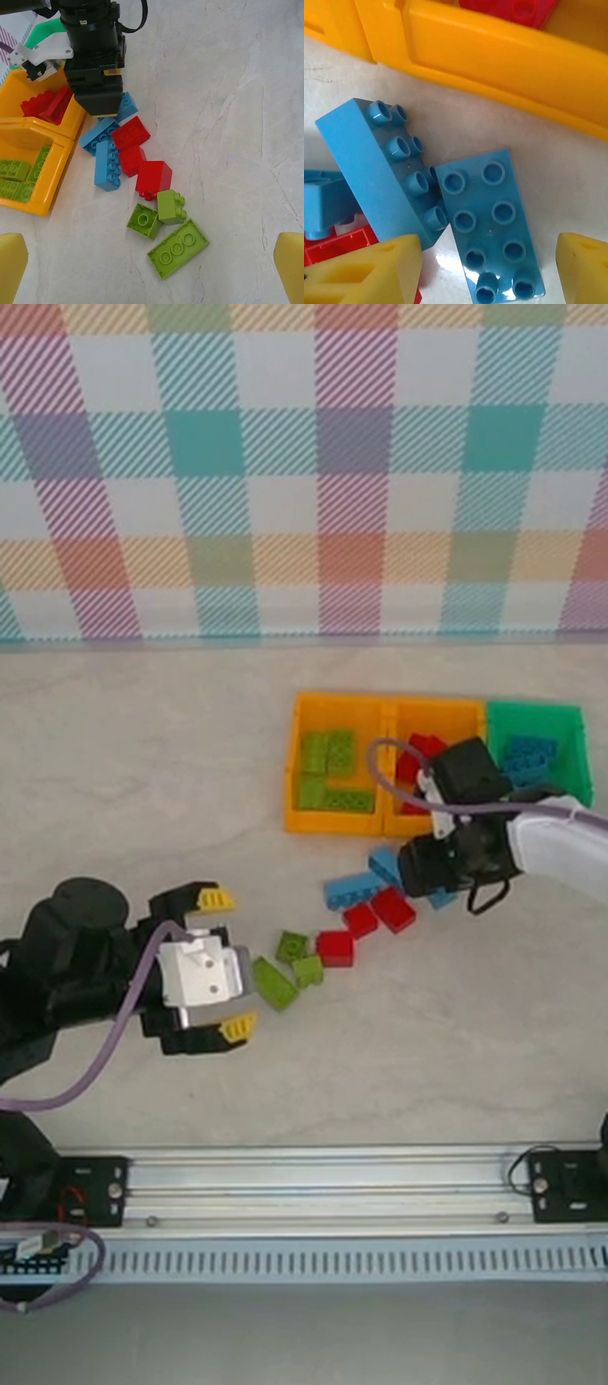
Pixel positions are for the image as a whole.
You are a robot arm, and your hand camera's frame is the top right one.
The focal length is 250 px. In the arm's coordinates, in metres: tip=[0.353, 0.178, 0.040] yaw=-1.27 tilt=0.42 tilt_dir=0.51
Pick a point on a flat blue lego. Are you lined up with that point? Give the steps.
Flat blue lego: pixel (490, 231)
Spot straight below the gripper: (490, 236)
Offset right in the picture ≈ 0.001 m
Offset up in the picture ≈ 0.002 m
Picture right, in the arm's axes = (cos(yaw), sin(yaw)) = (cos(-1.27), sin(-1.27)) = (0.296, -0.955)
Picture up, in the arm's axes = (-sin(yaw), cos(yaw)) = (0.955, 0.296)
Move = offset right · picture right + offset up · picture up = 0.001 · (0.296, -0.955) + 0.002 · (0.955, 0.296) = (0.002, 0.000) m
Goal = tip + move = (0.353, 0.178) + (0.002, 0.000) = (0.355, 0.178) m
Length of the move = √(0.002² + 0.000²) = 0.002 m
Lined up (within 0.02 m)? 0.002 < 0.02, so yes
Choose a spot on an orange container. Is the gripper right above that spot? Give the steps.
Orange container: pixel (537, 70)
Spot straight below the gripper: (490, 236)
Offset right in the picture ≈ 0.016 m
Offset up in the picture ≈ 0.060 m
Picture right, in the arm's axes = (cos(yaw), sin(yaw)) = (cos(-1.27), sin(-1.27)) = (0.296, -0.955)
Picture up, in the arm's axes = (-sin(yaw), cos(yaw)) = (0.955, 0.296)
Move = offset right · picture right + offset up · picture up = 0.016 · (0.296, -0.955) + 0.060 · (0.955, 0.296) = (0.062, 0.002) m
Goal = tip + move = (0.353, 0.178) + (0.062, 0.002) = (0.415, 0.180) m
Length of the move = √(0.062² + 0.002²) = 0.062 m
Lined up (within 0.02 m)? 0.062 ≥ 0.02, so no
